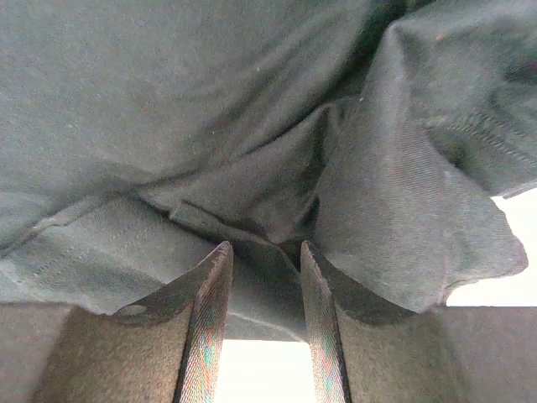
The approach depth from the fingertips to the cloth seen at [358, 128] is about 0.026 m.
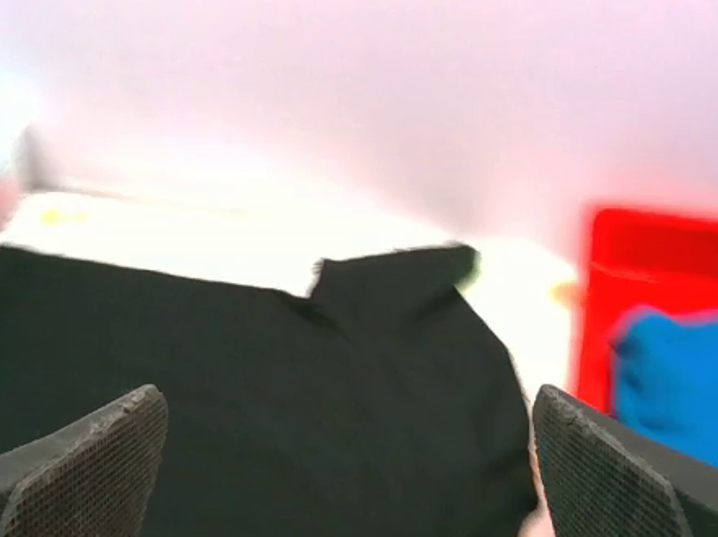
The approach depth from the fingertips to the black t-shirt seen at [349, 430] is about 0.212 m.
